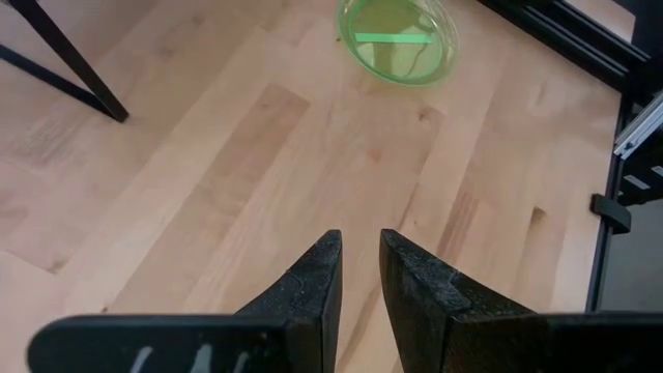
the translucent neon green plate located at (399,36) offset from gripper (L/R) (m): 0.069 to the right
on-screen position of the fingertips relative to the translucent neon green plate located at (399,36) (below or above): below
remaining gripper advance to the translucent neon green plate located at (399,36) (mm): 356
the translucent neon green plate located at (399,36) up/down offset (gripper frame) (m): 0.092 up
